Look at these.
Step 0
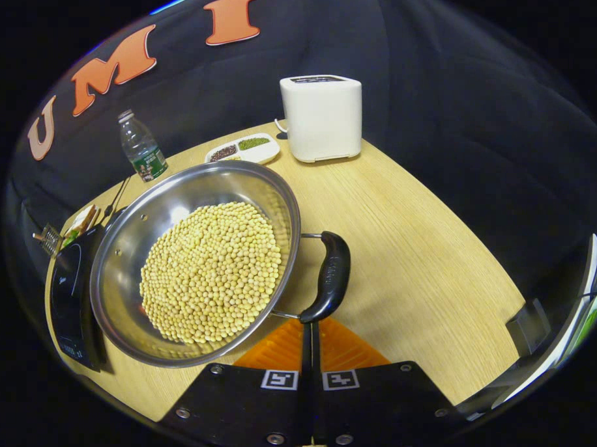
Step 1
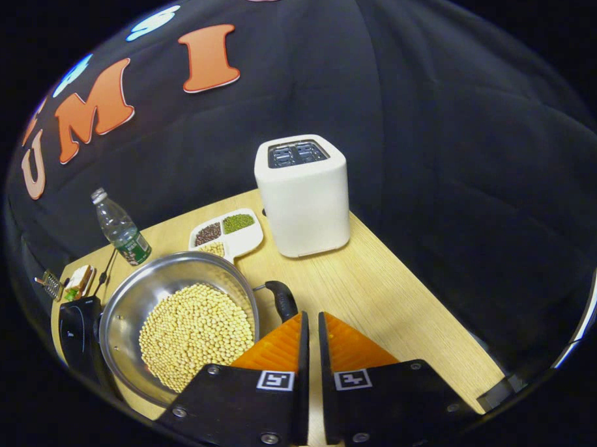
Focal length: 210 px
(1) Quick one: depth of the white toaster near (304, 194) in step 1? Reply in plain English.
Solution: About 0.25 m from the camera.
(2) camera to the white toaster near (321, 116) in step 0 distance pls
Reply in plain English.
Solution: 0.26 m, roughly.
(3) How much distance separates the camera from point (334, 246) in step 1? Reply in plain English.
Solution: Estimated at 0.30 m.
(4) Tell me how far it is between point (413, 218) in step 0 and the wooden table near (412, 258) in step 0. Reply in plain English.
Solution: About 0.06 m.
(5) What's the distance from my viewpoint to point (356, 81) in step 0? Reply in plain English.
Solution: 0.23 m or so.
